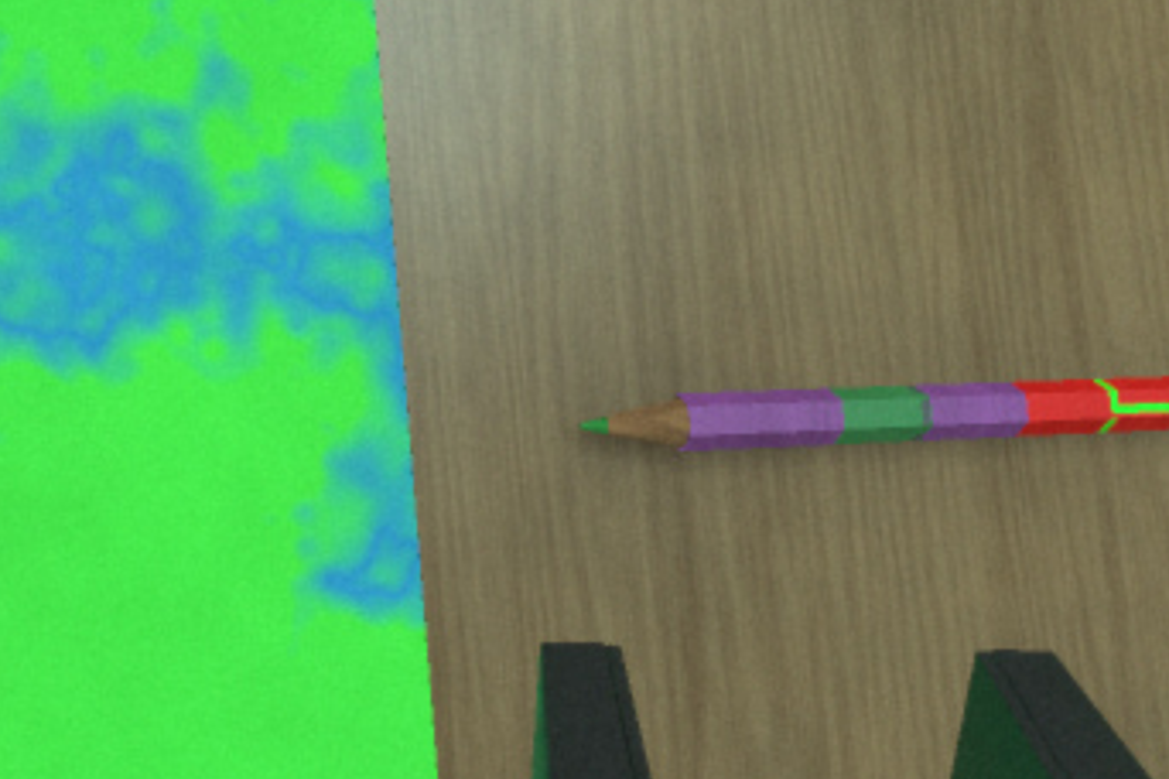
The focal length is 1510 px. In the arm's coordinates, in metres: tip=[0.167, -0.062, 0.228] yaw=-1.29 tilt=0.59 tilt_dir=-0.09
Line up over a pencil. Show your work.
Pencil: pixel (945, 411)
Going straight down, the gripper lands at: (405, 620)
Offset right in the picture ≈ 0.103 m
Offset up in the picture ≈ 0.040 m
Picture right, in the arm's axes = (cos(yaw), sin(yaw)) = (cos(-1.29), sin(-1.29)) = (0.277, -0.961)
Picture up, in the arm's axes = (-sin(yaw), cos(yaw)) = (0.961, 0.277)
Move = offset right × picture right + offset up × picture up = 0.103 × (0.277, -0.961) + 0.040 × (0.961, 0.277) = (0.067, -0.088) m
Goal = tip + move = (0.167, -0.062) + (0.067, -0.088) = (0.234, -0.150) m
Length of the move = √(0.067² + (-0.088)²) = 0.111 m
Already lined up (within 0.02 m)? 0.111 ≥ 0.02, so no
